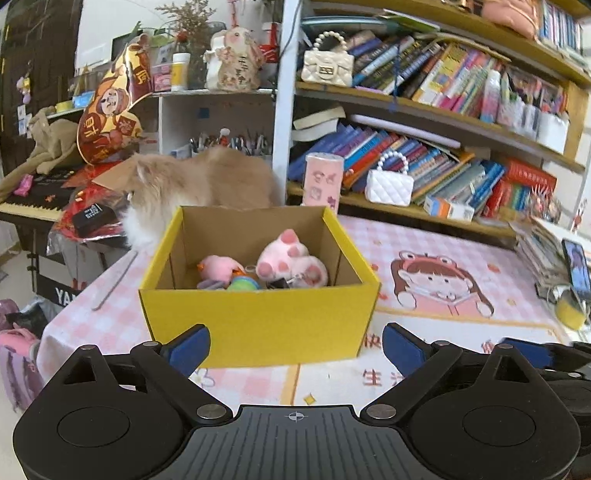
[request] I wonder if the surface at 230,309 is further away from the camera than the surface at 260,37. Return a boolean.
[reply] false
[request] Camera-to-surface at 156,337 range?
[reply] 0.269 m
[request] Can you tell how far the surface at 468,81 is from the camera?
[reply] 0.603 m
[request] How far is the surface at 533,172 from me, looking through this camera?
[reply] 0.674 m
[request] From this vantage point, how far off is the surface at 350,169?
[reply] 0.787 m
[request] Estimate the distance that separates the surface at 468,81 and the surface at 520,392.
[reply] 0.842 m
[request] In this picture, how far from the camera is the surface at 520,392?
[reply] 0.051 m
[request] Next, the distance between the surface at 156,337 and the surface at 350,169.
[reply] 0.672 m
